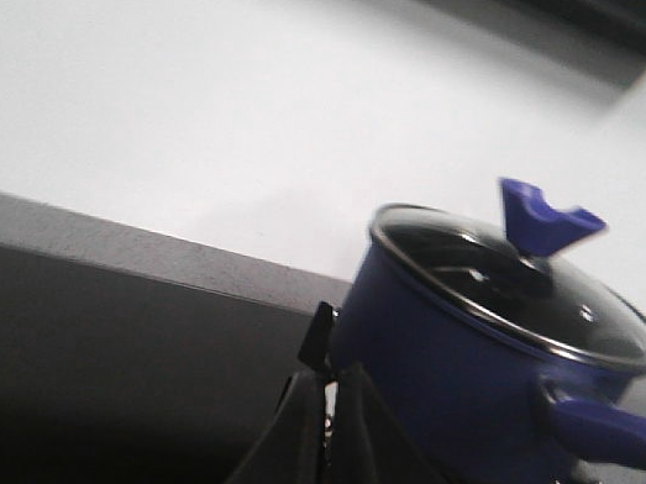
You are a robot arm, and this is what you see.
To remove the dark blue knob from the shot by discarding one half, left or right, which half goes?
Right.
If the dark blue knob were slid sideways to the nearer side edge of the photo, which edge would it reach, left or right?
Right.
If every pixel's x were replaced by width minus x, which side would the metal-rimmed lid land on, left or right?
Left.
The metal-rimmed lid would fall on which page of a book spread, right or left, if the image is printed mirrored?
Left.
